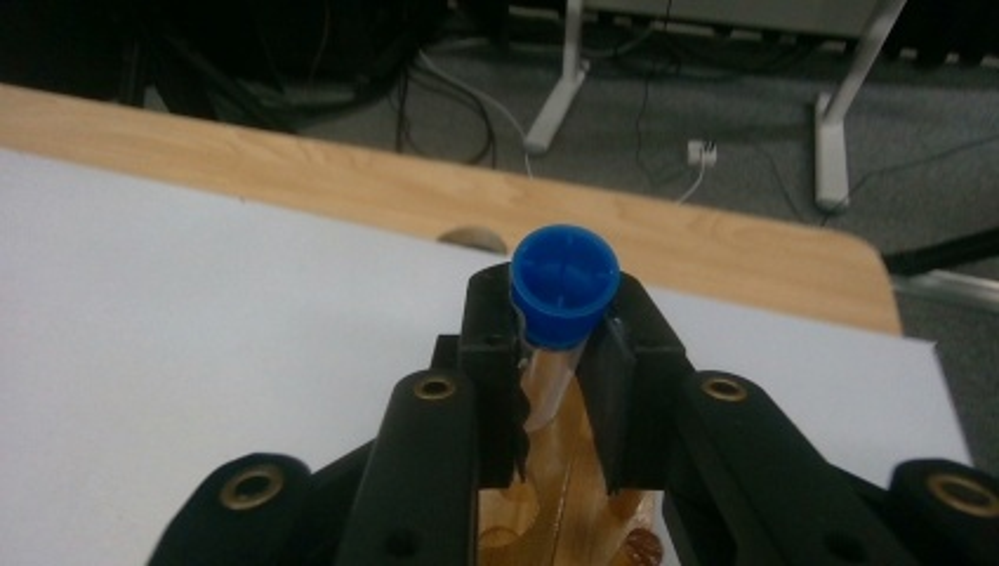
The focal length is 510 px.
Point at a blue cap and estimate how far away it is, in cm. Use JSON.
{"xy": [564, 267], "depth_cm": 9.3}
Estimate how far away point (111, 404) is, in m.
0.242
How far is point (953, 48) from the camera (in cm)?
157.9
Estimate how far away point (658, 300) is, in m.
0.274
